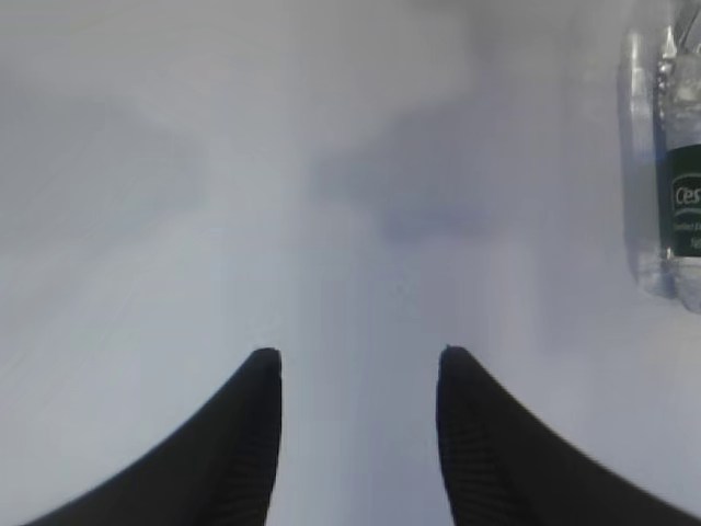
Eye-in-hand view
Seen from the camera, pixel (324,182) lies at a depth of 25.7 centimetres.
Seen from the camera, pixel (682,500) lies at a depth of 29.0 centimetres.
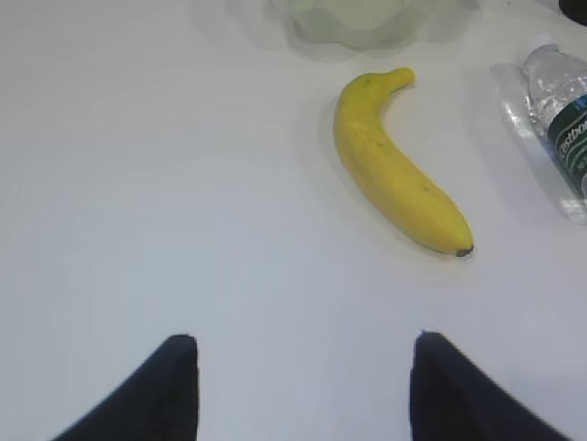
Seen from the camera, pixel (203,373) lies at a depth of 35.6 centimetres.
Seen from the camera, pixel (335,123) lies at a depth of 45.5 centimetres.
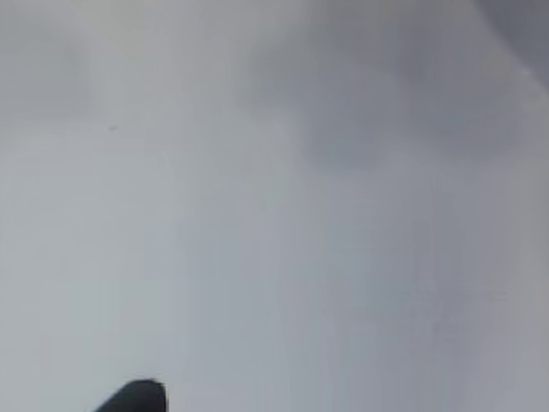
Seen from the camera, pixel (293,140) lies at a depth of 27.3 centimetres.
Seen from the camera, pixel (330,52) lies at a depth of 27.4 centimetres.
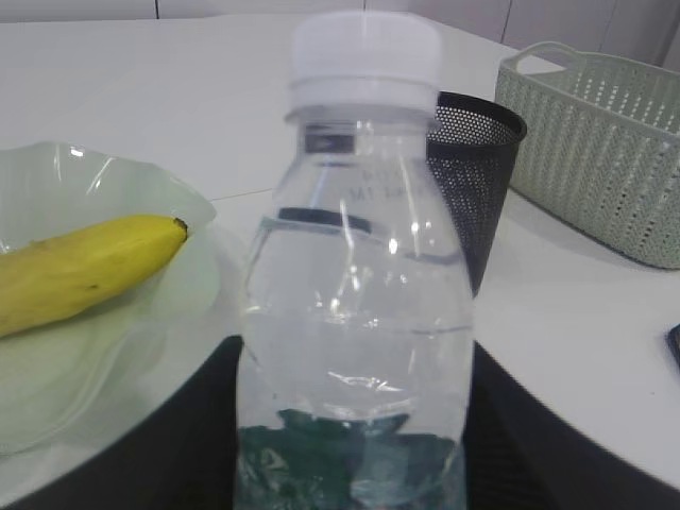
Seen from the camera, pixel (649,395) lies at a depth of 25.2 centimetres.
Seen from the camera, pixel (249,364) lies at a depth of 9.6 centimetres.
